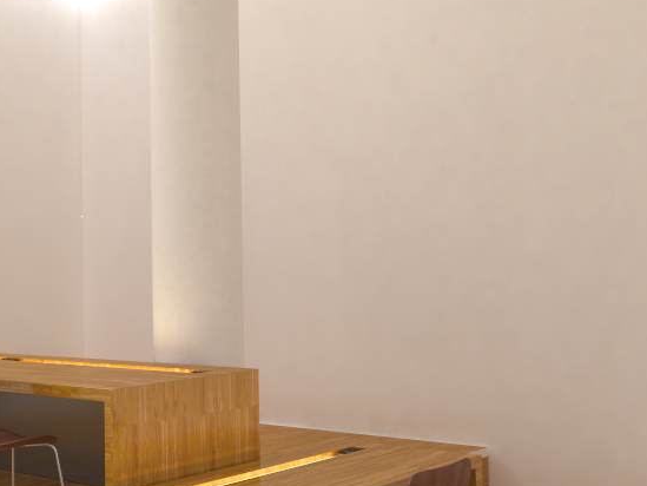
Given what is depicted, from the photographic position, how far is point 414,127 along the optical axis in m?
6.17

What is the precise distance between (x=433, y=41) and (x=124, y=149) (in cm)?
287

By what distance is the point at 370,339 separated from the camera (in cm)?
639

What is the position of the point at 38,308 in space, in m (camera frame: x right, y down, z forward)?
(-2.11, 0.48, 7.98)

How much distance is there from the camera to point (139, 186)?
7.83 meters

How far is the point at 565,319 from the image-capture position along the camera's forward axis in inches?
217

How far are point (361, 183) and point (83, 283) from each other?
2.86 meters

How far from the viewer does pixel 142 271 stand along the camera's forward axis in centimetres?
781

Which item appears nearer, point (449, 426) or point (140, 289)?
point (449, 426)

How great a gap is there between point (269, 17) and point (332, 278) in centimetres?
181

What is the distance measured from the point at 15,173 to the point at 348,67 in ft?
9.24

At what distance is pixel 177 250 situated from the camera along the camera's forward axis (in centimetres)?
493

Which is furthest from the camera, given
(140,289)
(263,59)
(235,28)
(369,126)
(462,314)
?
(140,289)

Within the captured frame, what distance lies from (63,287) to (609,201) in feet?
14.7

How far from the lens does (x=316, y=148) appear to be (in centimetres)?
668

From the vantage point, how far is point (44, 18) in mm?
8065

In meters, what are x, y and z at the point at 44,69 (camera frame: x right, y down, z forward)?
(-2.10, -1.32, 8.06)

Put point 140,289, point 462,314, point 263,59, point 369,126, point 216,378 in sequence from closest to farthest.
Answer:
point 216,378 < point 462,314 < point 369,126 < point 263,59 < point 140,289

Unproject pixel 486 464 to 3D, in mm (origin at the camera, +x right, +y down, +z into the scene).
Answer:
(907, 1231, 5810)

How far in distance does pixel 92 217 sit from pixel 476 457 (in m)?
4.65

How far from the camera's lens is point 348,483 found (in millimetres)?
3953

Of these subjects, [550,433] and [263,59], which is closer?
[550,433]

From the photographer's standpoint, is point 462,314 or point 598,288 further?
point 462,314
